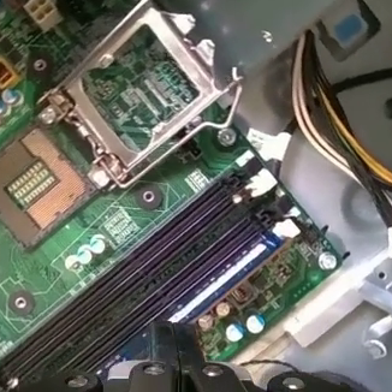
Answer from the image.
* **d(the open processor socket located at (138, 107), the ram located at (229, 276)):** 8.2 centimeters
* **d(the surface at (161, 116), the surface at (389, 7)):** 11.8 centimeters
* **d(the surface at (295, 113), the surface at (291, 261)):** 6.6 centimeters
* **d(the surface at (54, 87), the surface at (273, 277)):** 12.9 centimeters
